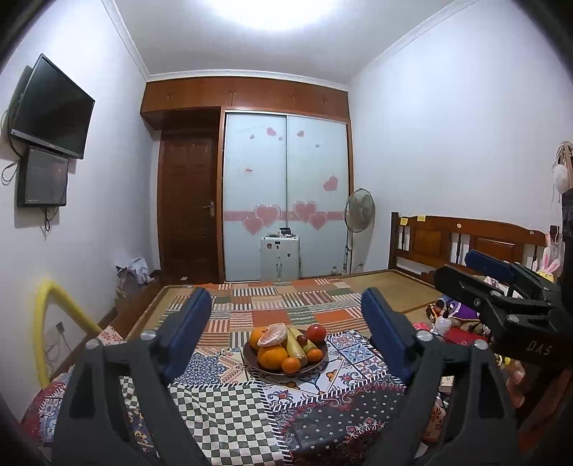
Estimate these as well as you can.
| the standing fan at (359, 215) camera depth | 202.5 centimeters. |
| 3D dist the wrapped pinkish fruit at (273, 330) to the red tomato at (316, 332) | 10.6 centimeters. |
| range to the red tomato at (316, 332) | 47.7 centimeters. |
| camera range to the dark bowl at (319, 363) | 39.6 centimeters. |
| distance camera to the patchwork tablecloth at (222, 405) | 28.9 centimeters. |
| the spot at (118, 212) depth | 166.5 centimeters. |
